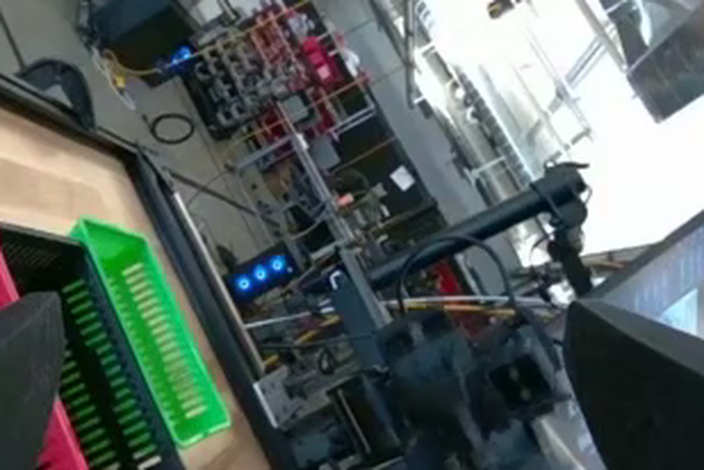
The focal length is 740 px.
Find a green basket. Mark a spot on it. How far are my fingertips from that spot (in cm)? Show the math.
Where the fingertips would meet: at (318, 327), depth ≈ 11.0 cm
Green basket: at (176, 373), depth ≈ 52.2 cm
Forward = object depth - fingertip depth = 52.2 - 11.0 = 41.2 cm
Right of the fingertips ≈ -6.2 cm
Down from the fingertips ≈ 10.4 cm
Total distance = √(forward² + right² + down²) = √(41.2² + (-6.2)² + 10.4²) = 42.9 cm
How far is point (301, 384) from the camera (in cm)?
77.0
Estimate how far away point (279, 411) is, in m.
0.723
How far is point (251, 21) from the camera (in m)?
3.428
